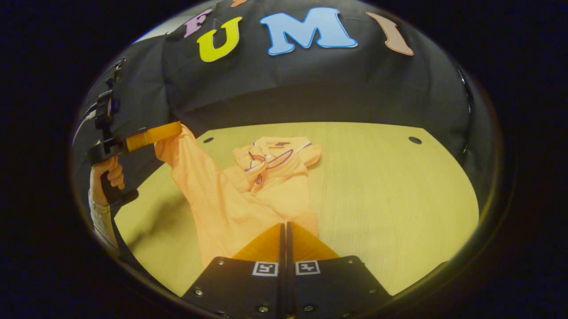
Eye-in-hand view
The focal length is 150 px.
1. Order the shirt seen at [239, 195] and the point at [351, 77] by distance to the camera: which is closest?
The shirt seen at [239, 195]
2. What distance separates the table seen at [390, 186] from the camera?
22.1 centimetres
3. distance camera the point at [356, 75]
37.4 centimetres
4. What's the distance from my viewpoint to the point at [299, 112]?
55.6 centimetres
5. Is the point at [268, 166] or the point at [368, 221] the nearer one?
The point at [368, 221]
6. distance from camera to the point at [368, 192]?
22.6 centimetres
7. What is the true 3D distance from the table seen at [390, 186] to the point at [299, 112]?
46.8 centimetres
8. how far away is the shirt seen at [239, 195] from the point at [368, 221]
22.7 centimetres
